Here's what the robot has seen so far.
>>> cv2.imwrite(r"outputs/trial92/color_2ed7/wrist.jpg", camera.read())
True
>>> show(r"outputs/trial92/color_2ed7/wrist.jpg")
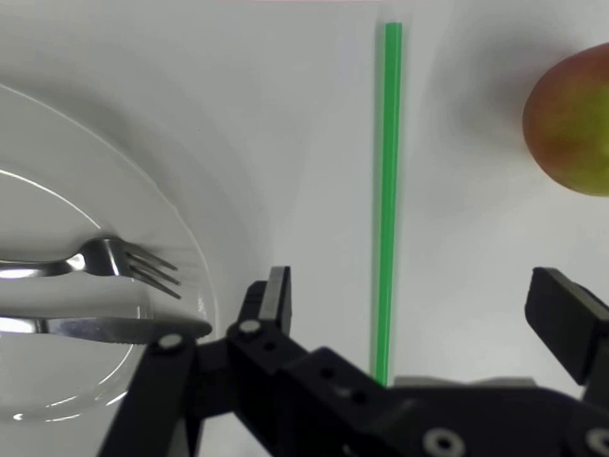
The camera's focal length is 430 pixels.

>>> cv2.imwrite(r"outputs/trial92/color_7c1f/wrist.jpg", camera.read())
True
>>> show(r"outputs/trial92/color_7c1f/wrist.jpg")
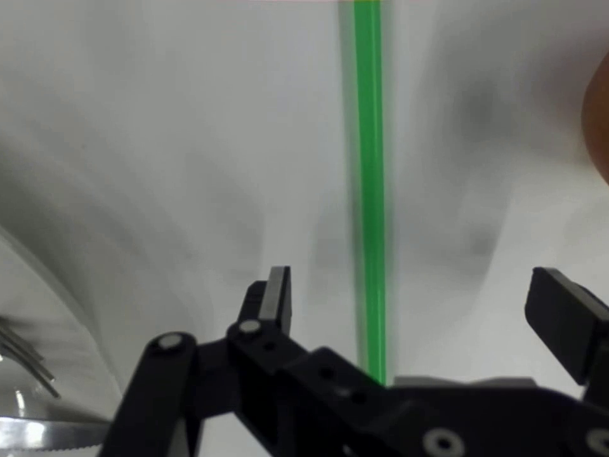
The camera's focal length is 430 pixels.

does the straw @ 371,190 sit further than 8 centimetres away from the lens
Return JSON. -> {"estimate": true}
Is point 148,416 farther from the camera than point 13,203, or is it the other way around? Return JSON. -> {"estimate": "point 13,203"}
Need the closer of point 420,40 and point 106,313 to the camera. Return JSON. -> {"estimate": "point 420,40"}
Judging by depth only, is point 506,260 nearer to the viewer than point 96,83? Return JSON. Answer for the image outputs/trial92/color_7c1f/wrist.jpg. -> {"estimate": false}
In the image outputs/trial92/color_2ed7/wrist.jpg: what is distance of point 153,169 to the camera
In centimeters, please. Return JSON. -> {"estimate_cm": 23.1}
